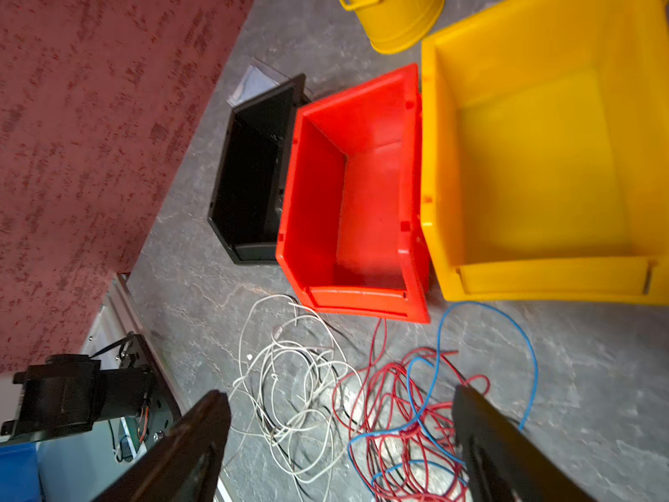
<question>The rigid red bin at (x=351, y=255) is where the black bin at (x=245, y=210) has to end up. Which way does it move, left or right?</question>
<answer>Right.</answer>
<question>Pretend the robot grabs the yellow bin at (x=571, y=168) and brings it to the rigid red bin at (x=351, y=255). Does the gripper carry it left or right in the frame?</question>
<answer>Left.</answer>
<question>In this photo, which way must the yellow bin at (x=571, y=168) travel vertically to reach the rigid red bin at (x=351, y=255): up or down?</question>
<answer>Down.</answer>
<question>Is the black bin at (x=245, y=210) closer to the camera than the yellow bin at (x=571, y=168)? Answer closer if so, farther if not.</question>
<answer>Farther.</answer>
